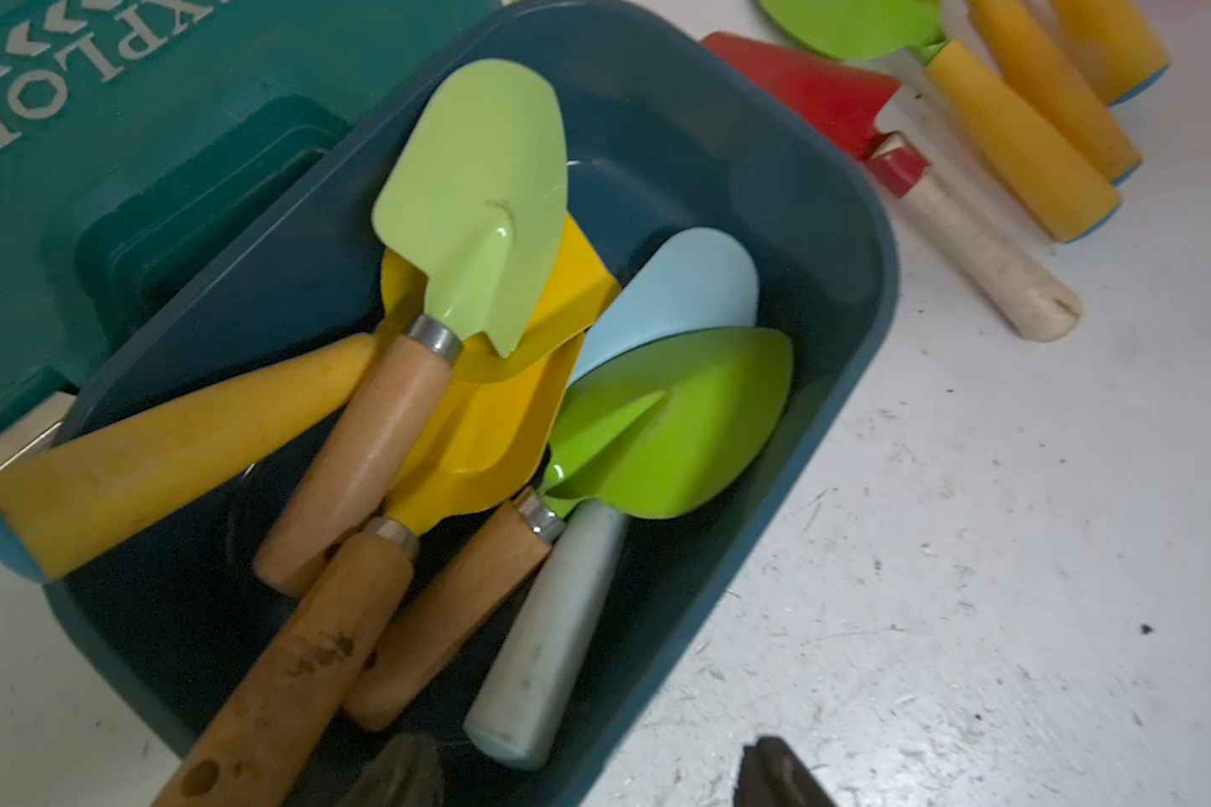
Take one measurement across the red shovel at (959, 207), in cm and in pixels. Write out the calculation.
Actual size ~ 17.0 cm
Edges: (784, 47), (1079, 318)
Size in pixels = sqrt((1079 - 784)**2 + (318 - 47)**2) = 401 px
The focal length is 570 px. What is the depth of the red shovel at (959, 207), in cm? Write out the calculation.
Distance = focal length * actual size / size in pixels = 570 * 17.0 / 401 = 24.2 cm
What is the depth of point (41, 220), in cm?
17.2
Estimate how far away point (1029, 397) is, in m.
0.250
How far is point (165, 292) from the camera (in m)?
0.204
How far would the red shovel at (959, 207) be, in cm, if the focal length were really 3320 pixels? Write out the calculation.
Distance = focal length * actual size / size in pixels = 3320 * 17.0 / 401 = 140.7 cm
